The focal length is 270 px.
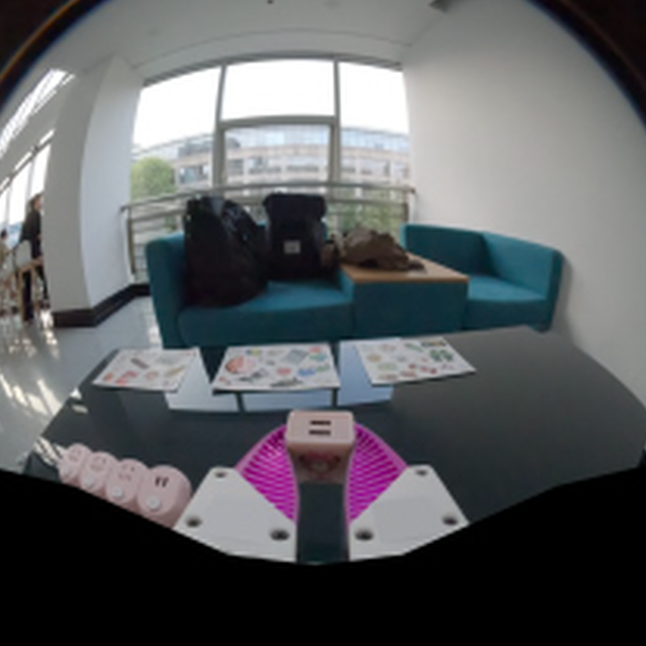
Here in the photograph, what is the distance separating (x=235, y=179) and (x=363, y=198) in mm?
1382

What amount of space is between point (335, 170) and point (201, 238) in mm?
2296

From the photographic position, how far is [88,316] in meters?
1.800

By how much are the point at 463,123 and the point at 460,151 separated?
261 mm

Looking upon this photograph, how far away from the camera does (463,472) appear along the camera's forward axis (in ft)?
0.835

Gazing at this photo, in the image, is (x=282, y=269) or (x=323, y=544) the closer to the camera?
(x=323, y=544)

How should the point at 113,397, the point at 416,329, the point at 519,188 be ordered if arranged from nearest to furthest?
the point at 113,397, the point at 416,329, the point at 519,188

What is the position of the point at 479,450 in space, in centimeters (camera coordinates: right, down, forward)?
(20.3, 16.6, 28.1)

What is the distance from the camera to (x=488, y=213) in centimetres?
152.9

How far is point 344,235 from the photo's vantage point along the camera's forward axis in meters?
1.098

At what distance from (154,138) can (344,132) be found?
2213 mm

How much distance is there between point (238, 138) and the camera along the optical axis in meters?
2.358

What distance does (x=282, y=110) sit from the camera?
2261 mm

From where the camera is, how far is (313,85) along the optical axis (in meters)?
2.154

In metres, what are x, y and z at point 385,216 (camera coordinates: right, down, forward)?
(0.675, -1.134, 2.726)

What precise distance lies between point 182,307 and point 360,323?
614 mm

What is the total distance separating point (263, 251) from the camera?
1128mm

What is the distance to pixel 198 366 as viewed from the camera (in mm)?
478

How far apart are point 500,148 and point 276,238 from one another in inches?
61.98

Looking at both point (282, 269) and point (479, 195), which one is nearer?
point (282, 269)

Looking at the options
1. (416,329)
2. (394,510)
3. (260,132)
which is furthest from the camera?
(260,132)

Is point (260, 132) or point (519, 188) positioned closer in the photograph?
point (519, 188)

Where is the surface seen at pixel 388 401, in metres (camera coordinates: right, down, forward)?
(0.100, 0.119, 0.397)
